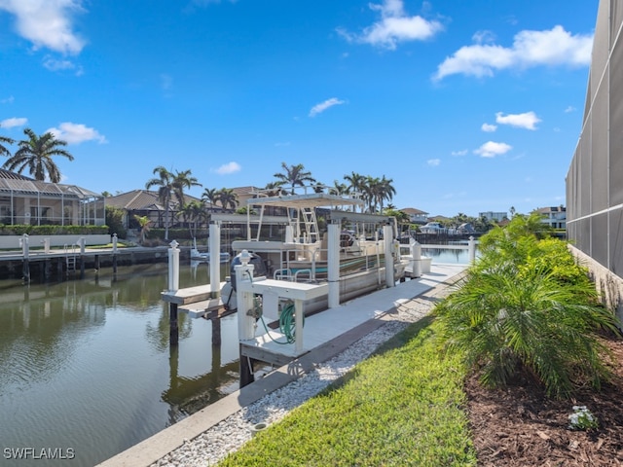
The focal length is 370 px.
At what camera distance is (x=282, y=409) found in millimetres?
4047

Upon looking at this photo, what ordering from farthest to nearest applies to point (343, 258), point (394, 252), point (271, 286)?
point (394, 252)
point (343, 258)
point (271, 286)

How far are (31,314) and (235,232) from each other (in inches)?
940

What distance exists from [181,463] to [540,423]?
9.71ft

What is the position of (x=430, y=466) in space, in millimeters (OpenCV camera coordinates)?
(864, 1689, 2688)

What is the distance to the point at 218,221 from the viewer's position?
9492 millimetres

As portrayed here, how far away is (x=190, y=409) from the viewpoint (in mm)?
6766

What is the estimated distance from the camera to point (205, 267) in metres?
29.6

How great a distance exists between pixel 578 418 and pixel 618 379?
939 millimetres

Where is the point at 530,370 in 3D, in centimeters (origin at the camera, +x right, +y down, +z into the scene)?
(208, 130, 353)

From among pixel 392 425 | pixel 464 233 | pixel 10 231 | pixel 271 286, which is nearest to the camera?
pixel 392 425

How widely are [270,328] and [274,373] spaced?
2.31 m

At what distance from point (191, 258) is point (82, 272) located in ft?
30.2

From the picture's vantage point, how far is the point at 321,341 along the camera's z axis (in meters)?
6.29

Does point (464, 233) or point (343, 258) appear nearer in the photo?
point (343, 258)

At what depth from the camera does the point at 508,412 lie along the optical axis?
3139 mm

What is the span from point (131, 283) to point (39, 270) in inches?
294

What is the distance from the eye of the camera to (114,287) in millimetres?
20156

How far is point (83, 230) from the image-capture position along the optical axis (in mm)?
30656

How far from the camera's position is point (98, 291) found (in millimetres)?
18969

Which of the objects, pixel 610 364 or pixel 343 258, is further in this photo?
pixel 343 258

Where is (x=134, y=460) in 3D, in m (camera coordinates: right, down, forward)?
(-1.54, 1.98, 3.23)

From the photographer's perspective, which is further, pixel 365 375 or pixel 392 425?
pixel 365 375
